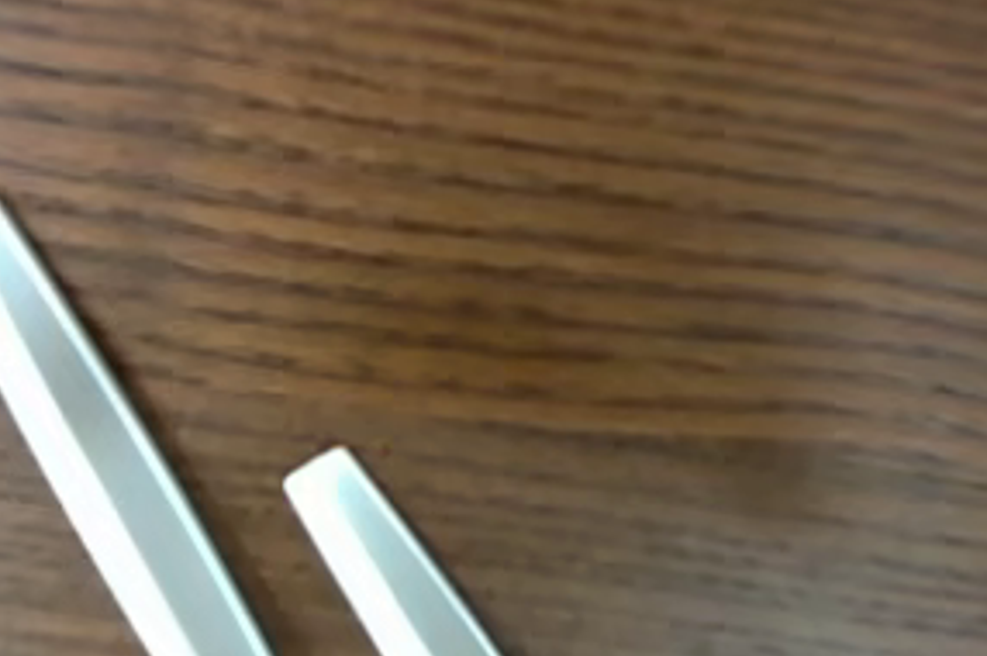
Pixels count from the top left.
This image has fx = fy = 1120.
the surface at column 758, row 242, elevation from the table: 0.0 cm.
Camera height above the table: 11.3 cm.
